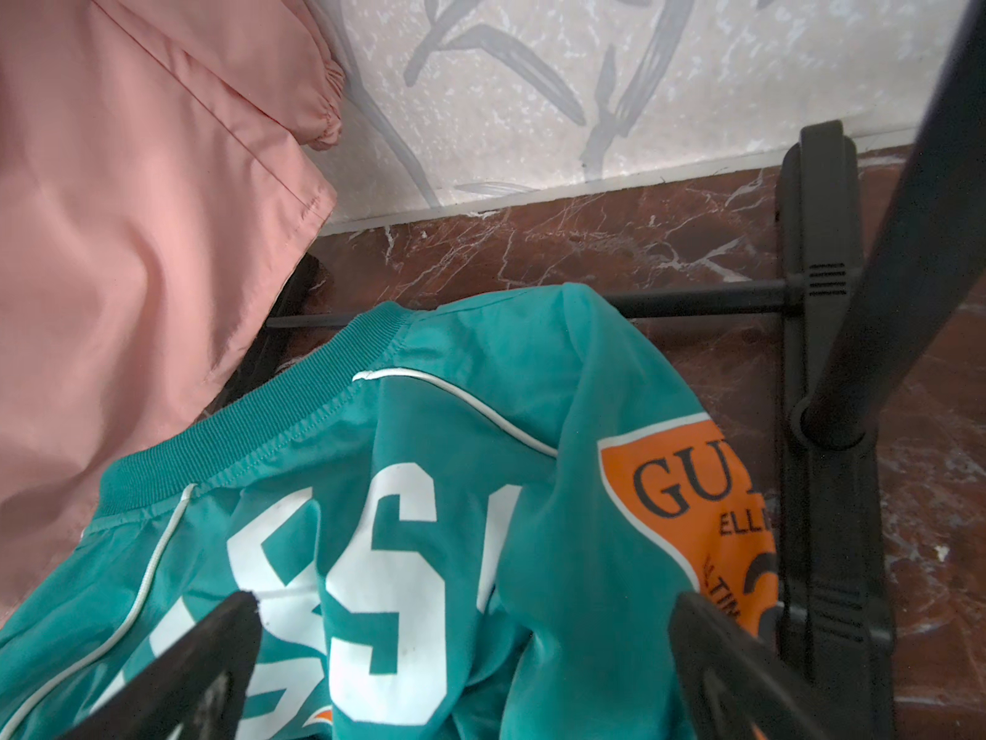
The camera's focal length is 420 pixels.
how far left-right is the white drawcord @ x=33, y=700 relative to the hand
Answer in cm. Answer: left by 17.3 cm
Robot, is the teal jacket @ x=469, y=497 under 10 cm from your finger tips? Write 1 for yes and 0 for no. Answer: 1
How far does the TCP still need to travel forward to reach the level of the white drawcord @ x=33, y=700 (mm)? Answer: 30 mm
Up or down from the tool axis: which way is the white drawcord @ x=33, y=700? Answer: down
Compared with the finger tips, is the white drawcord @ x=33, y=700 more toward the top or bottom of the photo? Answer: bottom
